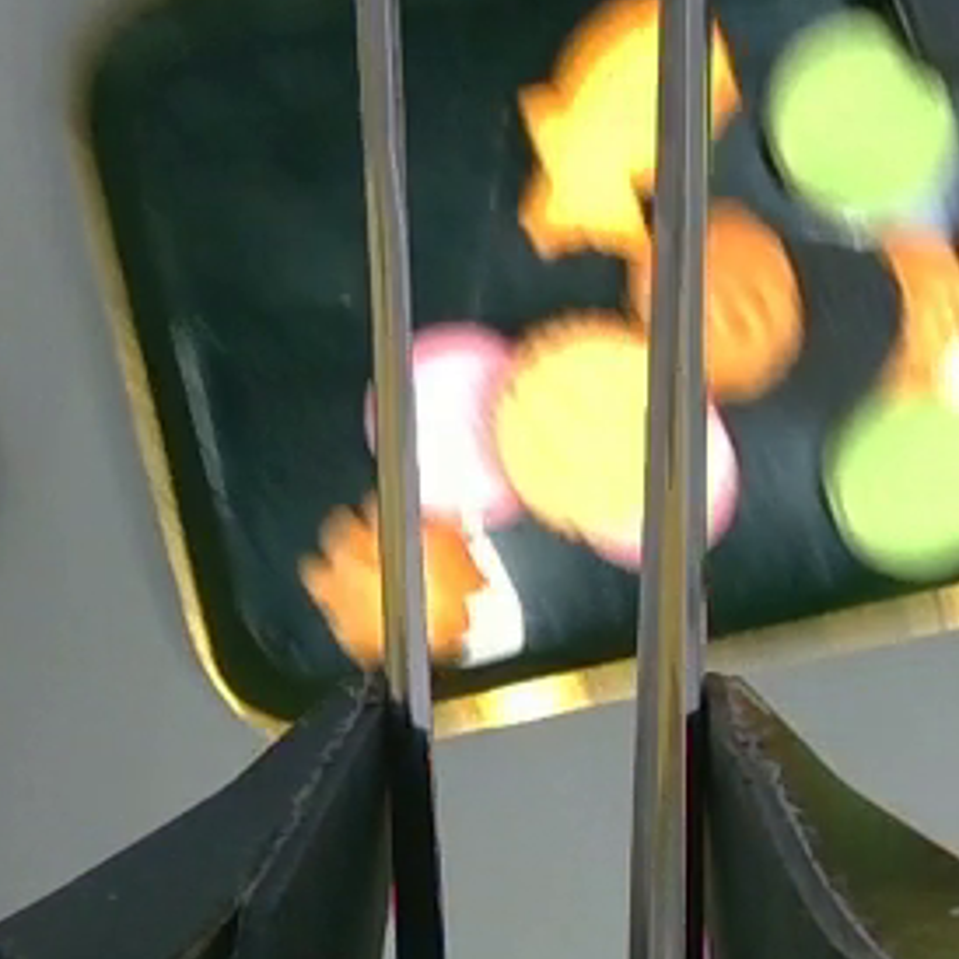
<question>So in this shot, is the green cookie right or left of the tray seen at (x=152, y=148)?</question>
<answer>Right.</answer>
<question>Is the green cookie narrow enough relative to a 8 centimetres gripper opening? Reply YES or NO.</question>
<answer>YES.</answer>
